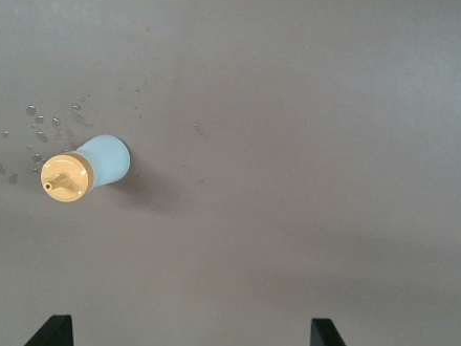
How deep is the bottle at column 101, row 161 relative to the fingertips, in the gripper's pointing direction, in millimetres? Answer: around 335 millimetres
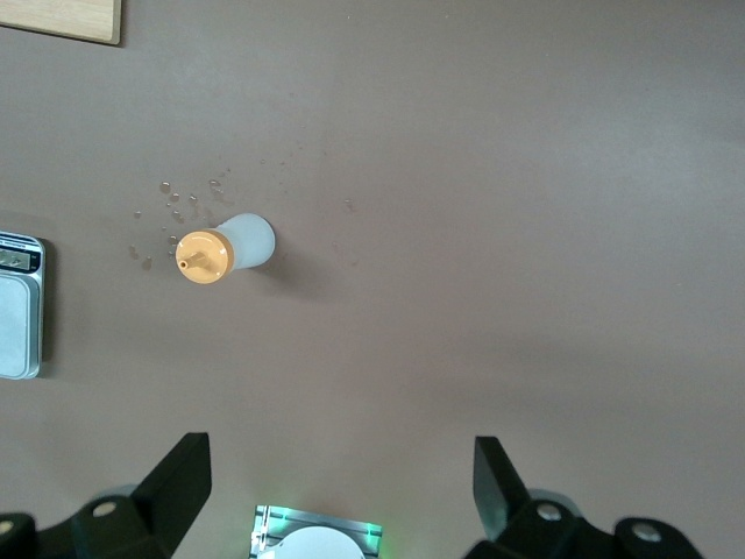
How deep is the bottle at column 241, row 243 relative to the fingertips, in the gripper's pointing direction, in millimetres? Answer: around 335 millimetres
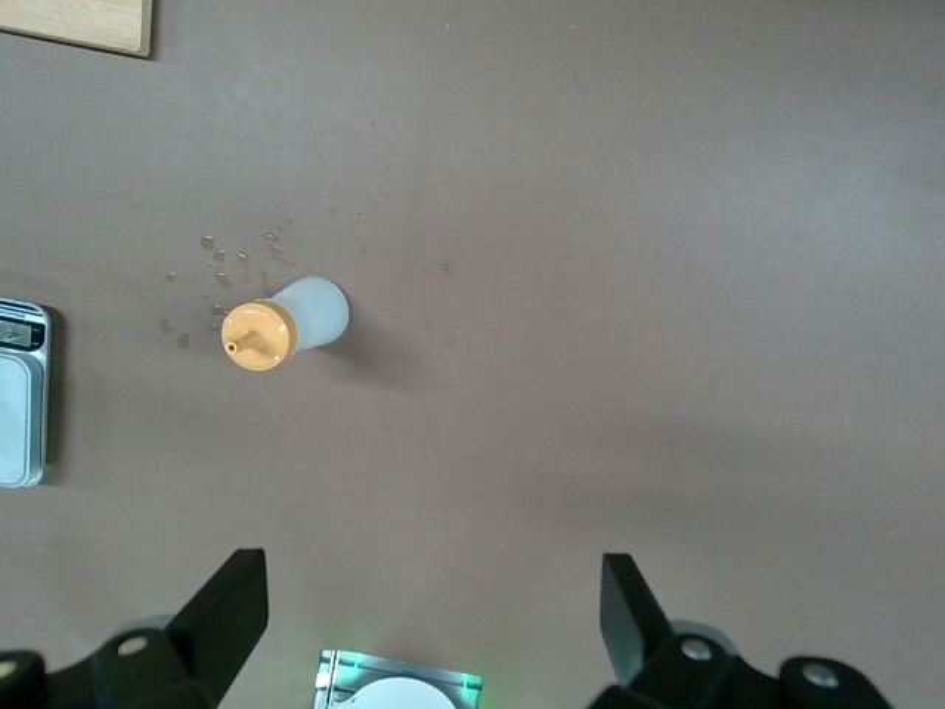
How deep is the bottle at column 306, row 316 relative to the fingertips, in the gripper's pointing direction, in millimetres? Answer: around 327 millimetres
